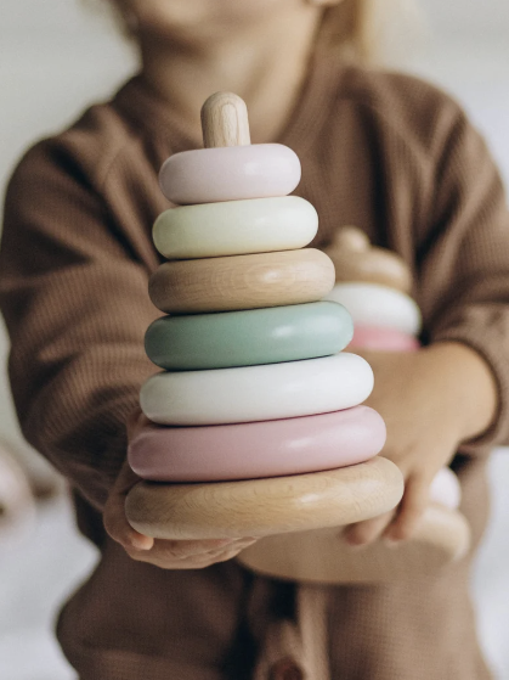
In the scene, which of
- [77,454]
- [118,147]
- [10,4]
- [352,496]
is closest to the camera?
[352,496]

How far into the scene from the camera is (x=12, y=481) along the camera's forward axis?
6.01 feet

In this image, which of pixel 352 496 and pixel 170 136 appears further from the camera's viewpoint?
pixel 170 136

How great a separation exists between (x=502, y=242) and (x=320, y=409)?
345mm

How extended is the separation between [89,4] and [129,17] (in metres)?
0.21

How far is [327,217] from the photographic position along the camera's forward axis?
98cm

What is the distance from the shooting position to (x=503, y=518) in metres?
1.70

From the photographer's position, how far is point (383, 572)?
793 mm

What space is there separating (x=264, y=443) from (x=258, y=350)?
42 mm

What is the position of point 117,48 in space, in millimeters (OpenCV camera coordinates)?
(-212, -450, 2295)

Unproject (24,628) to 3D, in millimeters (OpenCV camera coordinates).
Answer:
(-227, 285, 1490)

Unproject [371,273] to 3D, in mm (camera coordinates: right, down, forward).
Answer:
(69, -39, 873)

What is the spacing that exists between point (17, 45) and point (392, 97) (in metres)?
1.46

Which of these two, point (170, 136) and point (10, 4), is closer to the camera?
point (170, 136)

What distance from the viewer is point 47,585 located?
1.59 metres

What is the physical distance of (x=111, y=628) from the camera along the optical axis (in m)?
0.91

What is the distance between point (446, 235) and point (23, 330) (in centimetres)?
28

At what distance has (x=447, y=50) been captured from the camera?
2.12 metres

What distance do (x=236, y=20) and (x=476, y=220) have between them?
201 mm

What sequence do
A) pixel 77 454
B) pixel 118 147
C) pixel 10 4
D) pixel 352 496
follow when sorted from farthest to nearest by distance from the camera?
pixel 10 4 → pixel 118 147 → pixel 77 454 → pixel 352 496

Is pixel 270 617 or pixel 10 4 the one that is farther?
pixel 10 4

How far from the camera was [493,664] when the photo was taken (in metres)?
1.37

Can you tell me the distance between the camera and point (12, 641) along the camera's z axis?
143 cm
